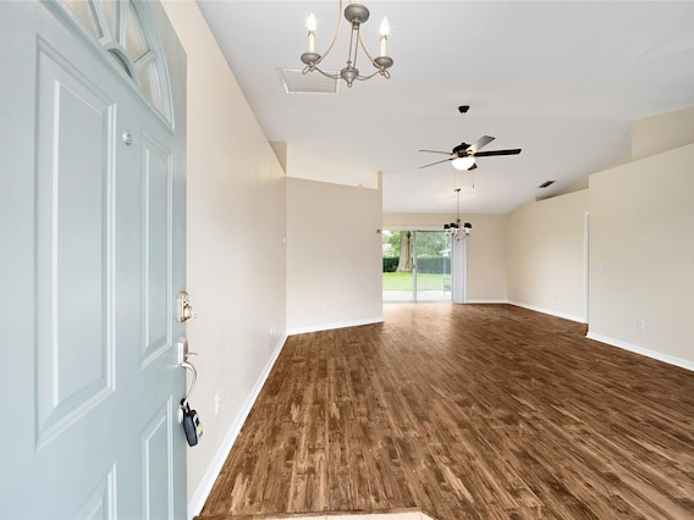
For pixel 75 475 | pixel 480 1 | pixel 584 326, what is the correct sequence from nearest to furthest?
pixel 75 475 → pixel 480 1 → pixel 584 326

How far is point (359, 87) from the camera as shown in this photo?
10.8 feet

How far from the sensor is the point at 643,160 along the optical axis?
174 inches

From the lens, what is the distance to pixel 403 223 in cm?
957

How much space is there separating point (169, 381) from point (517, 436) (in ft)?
8.05

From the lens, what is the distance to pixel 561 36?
8.35 feet

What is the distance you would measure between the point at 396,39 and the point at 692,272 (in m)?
4.44

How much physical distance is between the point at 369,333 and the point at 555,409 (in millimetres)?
3186

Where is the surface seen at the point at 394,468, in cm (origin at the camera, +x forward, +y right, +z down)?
(201, 29, 131)

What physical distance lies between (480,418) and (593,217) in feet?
14.5

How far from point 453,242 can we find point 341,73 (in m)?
8.66

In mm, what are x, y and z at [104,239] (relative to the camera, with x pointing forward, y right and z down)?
(736, -562, -47)

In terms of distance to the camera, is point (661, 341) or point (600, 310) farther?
point (600, 310)

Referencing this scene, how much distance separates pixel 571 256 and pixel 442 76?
598cm

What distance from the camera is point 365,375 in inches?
143

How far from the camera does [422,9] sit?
218 centimetres

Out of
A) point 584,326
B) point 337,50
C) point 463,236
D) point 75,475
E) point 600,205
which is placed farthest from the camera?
point 463,236

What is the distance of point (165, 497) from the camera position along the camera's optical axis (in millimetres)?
1025

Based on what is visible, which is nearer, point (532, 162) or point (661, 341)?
point (661, 341)

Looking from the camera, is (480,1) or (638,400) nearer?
(480,1)

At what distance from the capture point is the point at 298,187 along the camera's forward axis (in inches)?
219

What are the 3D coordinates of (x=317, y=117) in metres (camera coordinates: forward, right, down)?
(4.35, -0.41, -1.94)

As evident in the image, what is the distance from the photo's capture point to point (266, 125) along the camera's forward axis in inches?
177
